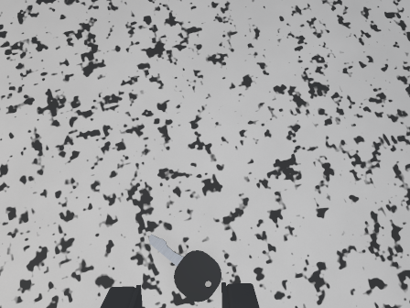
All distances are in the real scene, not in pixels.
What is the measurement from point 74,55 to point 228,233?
0.568ft

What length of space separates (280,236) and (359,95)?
12.1 centimetres

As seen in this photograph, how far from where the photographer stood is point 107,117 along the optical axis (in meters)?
0.202

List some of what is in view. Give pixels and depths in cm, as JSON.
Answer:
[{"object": "key", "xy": [192, 270], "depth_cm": 17.6}]

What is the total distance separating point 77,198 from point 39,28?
13.8cm

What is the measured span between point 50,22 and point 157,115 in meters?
0.115

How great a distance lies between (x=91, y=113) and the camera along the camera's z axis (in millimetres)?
202

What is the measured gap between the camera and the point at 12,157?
19.2 centimetres

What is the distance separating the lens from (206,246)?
182 mm

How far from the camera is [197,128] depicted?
0.665 ft

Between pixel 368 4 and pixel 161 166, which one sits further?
pixel 368 4

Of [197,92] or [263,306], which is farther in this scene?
[197,92]

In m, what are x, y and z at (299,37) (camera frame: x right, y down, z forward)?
(0.075, -0.092, 0.225)

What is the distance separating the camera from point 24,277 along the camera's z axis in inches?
6.83

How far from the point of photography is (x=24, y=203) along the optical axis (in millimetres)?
185

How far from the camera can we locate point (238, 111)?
20.7 cm

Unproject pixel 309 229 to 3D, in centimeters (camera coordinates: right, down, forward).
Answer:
(6.9, 5.0, 18.8)
